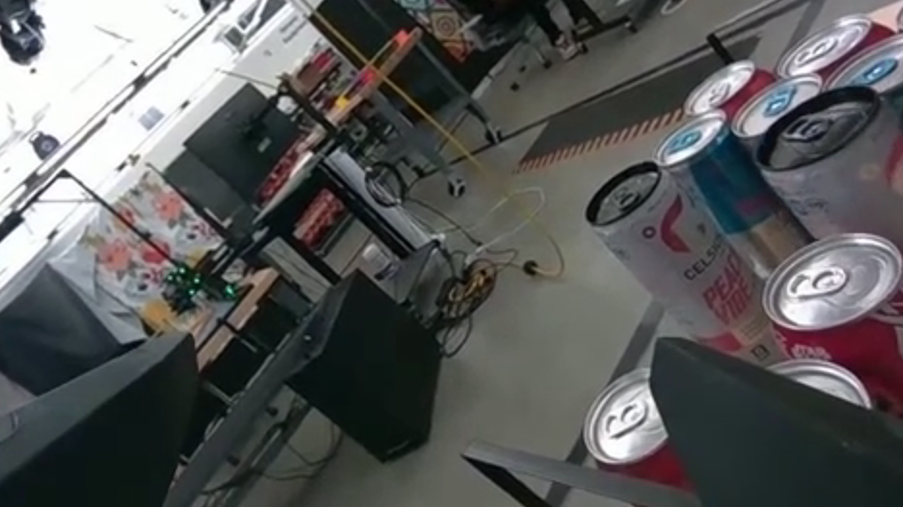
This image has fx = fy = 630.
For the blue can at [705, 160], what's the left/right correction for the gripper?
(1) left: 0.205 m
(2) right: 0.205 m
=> 2
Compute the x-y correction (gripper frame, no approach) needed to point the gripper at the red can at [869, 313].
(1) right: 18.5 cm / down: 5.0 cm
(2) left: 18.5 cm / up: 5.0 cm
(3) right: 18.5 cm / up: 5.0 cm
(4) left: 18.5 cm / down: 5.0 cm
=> 1
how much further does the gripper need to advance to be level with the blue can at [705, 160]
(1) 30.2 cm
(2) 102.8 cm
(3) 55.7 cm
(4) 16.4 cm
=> 1
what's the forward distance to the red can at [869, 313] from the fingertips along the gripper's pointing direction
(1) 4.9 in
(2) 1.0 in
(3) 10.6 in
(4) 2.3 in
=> 1
